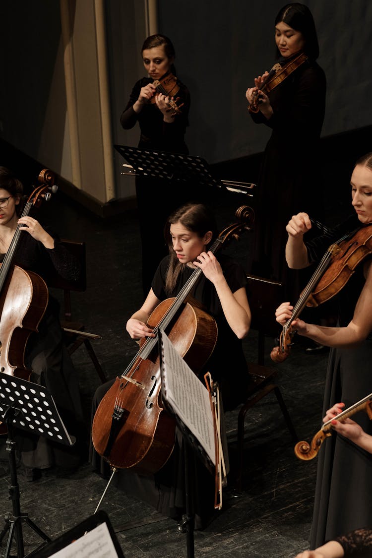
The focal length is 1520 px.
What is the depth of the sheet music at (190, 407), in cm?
440.2
